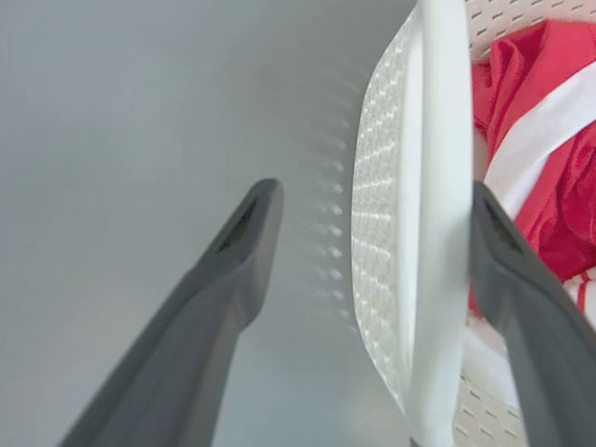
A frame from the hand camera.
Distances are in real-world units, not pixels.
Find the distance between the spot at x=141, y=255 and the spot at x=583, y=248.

21.3 cm

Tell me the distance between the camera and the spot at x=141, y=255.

23.4 cm

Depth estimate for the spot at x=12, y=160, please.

22.1 cm

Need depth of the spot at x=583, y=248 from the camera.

19.3 cm

